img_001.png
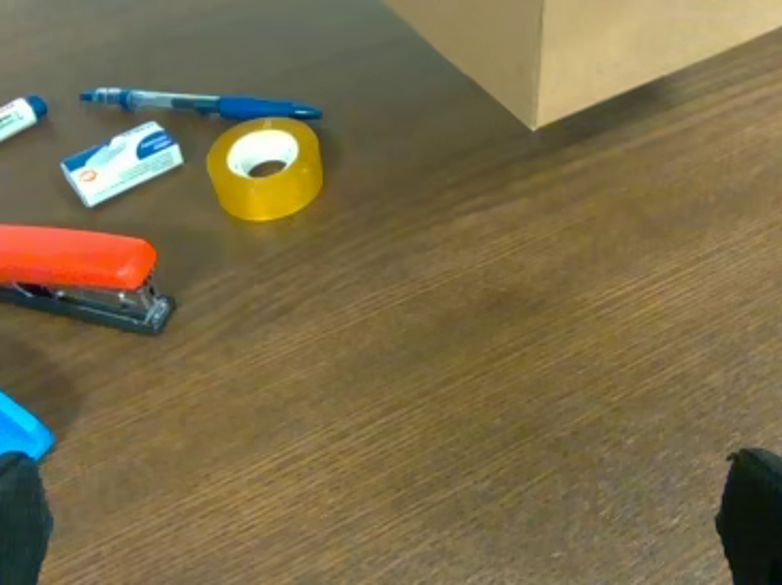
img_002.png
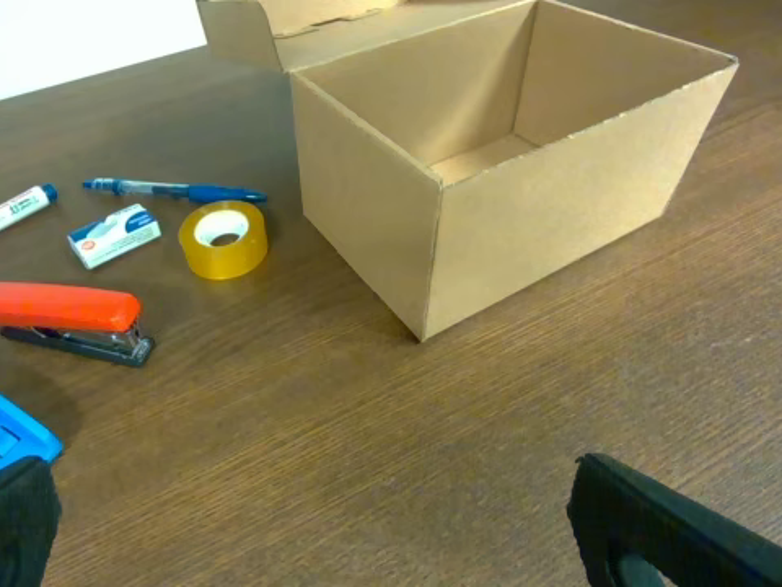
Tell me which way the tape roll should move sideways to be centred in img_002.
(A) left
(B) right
(B) right
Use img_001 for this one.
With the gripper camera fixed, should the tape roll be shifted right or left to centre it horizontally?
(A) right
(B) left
(A) right
